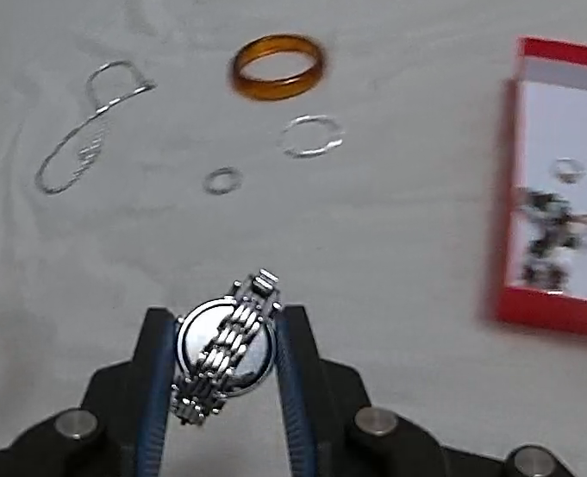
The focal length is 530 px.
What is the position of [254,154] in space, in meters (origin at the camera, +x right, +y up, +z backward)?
(-0.025, 0.055, -0.347)

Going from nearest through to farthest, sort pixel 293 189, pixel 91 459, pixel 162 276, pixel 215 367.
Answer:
pixel 91 459 < pixel 215 367 < pixel 162 276 < pixel 293 189

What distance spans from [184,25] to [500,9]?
0.957ft

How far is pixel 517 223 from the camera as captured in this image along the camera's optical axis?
0.937 feet

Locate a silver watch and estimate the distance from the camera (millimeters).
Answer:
(226, 343), 119 millimeters

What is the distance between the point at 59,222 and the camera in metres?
0.332

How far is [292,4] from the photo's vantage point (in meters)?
0.451

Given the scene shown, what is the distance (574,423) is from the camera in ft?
0.729

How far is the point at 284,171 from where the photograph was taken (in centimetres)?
33.5

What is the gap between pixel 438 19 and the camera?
41.5 centimetres

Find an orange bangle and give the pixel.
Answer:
(280, 65)

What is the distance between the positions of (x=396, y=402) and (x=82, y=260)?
0.670ft

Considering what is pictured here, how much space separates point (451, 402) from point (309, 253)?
4.52 inches

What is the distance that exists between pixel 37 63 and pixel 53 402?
350mm

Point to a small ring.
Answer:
(222, 178)

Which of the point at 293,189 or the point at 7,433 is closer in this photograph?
the point at 7,433

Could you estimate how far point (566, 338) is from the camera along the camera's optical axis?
0.248 meters

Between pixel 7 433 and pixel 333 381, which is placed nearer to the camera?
pixel 333 381

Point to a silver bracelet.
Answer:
(312, 134)

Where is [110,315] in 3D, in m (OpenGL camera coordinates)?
(-0.103, -0.045, -0.287)

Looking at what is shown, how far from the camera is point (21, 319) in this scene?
291 mm

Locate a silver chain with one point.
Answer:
(82, 138)
